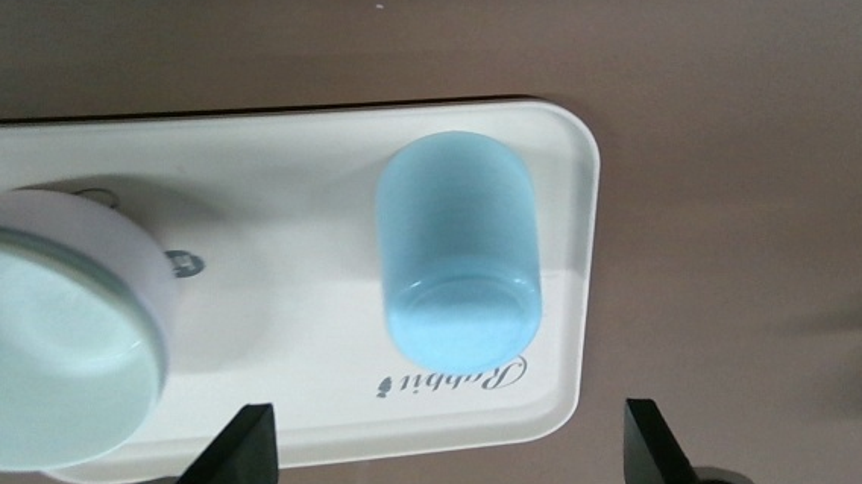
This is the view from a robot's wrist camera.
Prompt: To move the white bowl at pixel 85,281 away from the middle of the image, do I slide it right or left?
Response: left

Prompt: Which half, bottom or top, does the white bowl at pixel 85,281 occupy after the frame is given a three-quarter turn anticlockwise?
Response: top

